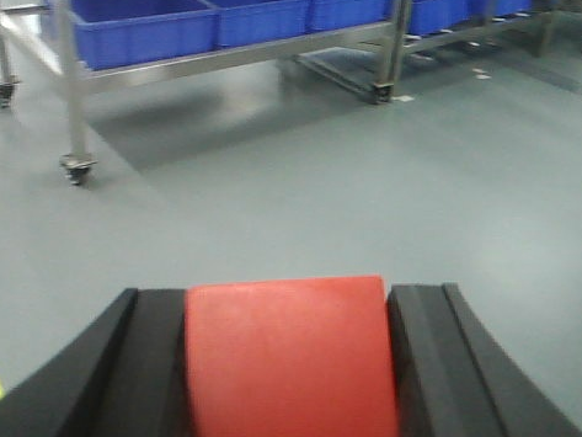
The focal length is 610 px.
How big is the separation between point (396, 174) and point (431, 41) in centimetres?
88.9

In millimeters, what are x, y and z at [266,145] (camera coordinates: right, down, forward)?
(-95, -281, 2339)

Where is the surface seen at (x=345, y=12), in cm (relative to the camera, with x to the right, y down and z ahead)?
(21.8, -82.6, 239.2)

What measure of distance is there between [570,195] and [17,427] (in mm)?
2406

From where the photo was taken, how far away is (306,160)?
227.5cm

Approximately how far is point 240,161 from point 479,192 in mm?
874

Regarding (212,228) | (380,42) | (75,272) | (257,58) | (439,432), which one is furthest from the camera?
(380,42)

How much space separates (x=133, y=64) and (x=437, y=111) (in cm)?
144.5

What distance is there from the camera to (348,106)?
272.3 centimetres

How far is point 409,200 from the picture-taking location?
6.937 feet

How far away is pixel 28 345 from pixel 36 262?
0.977 ft

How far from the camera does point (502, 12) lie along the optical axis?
3216 mm

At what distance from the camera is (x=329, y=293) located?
0.352ft

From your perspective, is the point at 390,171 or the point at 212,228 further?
the point at 390,171

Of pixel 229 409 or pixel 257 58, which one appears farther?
pixel 257 58

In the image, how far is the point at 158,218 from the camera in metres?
1.892

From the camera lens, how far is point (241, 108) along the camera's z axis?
2599 mm

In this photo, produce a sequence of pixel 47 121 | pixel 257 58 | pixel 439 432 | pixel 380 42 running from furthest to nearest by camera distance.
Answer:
pixel 380 42
pixel 47 121
pixel 257 58
pixel 439 432

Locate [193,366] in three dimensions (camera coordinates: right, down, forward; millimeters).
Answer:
(-16, 24, 101)

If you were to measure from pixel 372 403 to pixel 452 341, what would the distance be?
1.7 centimetres

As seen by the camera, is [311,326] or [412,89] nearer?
[311,326]

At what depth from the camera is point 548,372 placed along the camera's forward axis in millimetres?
1526

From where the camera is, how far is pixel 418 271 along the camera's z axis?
179.5 cm
